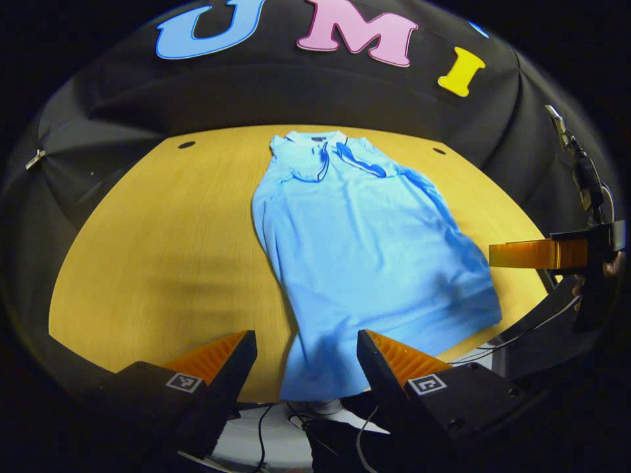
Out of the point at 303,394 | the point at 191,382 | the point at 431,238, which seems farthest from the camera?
the point at 431,238

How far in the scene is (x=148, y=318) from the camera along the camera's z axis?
0.150 m

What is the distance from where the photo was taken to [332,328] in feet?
0.566

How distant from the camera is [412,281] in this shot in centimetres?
21.7

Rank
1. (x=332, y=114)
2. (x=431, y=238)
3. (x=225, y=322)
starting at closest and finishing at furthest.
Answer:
(x=225, y=322), (x=431, y=238), (x=332, y=114)

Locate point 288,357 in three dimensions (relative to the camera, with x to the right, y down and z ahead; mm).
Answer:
(-22, 115, 148)

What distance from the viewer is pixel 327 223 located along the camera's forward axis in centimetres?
27.3

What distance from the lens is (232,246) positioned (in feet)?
0.767

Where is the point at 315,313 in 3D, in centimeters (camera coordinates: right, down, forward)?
(0.0, 8.0, 18.0)

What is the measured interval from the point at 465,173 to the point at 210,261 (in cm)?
69.6

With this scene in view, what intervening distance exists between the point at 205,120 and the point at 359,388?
2.572 ft

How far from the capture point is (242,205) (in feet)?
0.948

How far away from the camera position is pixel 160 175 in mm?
346

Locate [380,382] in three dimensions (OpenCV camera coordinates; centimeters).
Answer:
(3.4, 8.3, 7.8)

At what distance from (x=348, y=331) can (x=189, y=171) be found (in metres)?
0.425

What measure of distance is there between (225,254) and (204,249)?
0.030 m

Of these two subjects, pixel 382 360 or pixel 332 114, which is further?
pixel 332 114

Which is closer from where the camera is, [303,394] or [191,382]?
[191,382]

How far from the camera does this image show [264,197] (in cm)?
28.8

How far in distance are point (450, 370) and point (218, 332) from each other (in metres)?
0.183

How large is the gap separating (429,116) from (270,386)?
92.0cm

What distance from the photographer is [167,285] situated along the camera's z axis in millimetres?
184

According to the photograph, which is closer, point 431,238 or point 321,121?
point 431,238
